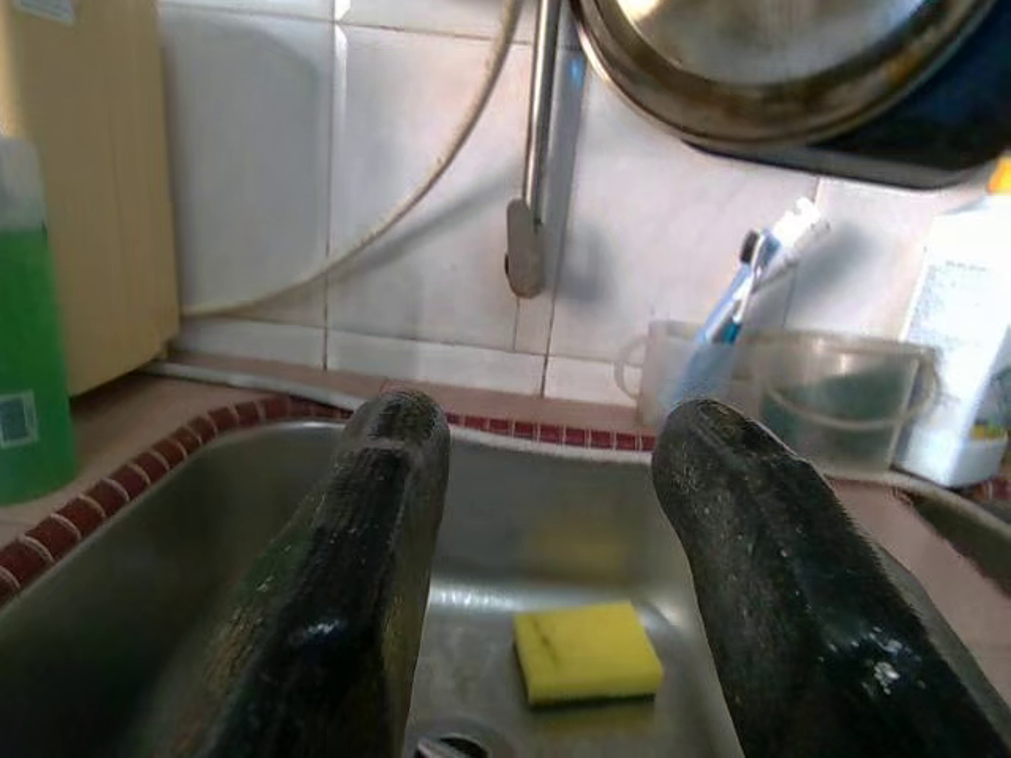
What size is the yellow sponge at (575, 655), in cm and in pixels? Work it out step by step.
Physical size: about 9.5 cm
Edge pixels: (521, 661), (651, 647)
Size in pixels = sqrt((651 - 521)^2 + (661 - 647)^2) = 131 px
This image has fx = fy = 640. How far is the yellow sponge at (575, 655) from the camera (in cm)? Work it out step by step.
Depth = focal length * physical size / size in pixels = 640 * 9.5 / 131 = 46.4 cm
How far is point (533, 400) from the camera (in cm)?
54.0
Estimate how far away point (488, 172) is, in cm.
50.1
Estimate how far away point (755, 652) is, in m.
0.068
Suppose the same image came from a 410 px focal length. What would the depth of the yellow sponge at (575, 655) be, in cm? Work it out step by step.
Depth = focal length * physical size / size in pixels = 410 * 9.5 / 131 = 29.7 cm
